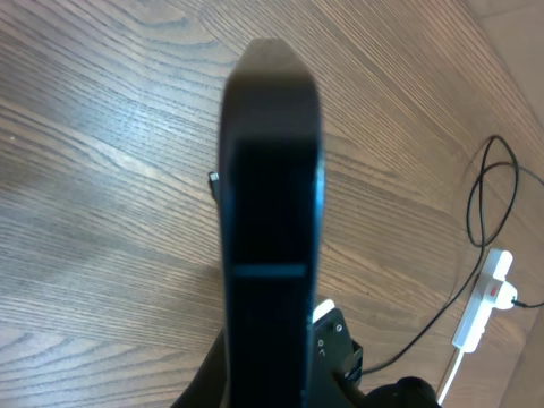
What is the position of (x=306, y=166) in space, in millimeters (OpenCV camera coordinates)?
(5, -5, 48)

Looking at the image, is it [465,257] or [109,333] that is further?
[465,257]

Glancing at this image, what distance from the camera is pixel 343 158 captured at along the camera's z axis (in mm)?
437

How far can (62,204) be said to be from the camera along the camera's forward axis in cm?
28.4

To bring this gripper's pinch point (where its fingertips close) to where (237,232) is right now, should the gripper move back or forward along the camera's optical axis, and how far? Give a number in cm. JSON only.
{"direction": "back", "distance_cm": 4.4}

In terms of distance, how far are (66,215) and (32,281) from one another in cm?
5.7

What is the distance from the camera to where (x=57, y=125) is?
270 millimetres

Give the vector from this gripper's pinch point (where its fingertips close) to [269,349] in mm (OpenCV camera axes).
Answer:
(0, -11, -37)

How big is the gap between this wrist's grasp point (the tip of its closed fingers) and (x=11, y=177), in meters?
0.255

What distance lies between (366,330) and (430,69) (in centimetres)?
37.7

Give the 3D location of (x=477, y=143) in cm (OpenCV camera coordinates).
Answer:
(33.6, -9.9, 59.7)

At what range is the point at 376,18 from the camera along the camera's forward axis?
16.42 inches

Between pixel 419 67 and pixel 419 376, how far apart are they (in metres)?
0.535

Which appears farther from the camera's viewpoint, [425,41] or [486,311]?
[486,311]

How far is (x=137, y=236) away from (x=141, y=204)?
0.029 m

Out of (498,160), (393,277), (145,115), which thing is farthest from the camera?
(498,160)

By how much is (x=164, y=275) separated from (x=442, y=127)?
0.435m

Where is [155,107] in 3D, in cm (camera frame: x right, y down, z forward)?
(-9.6, -8.0, 30.5)

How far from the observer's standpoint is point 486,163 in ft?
2.060

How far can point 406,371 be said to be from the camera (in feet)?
2.085

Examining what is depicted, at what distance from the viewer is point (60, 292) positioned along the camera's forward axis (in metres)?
0.298

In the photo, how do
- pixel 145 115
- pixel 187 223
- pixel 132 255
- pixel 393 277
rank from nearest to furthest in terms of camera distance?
1. pixel 145 115
2. pixel 132 255
3. pixel 187 223
4. pixel 393 277

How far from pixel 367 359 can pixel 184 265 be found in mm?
360

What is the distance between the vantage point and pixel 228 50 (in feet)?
1.077

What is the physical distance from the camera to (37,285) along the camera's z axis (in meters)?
0.287

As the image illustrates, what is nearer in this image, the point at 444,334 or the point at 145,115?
the point at 145,115

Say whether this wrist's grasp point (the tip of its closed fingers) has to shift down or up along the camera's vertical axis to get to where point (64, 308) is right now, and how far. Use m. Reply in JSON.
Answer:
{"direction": "down", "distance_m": 0.053}
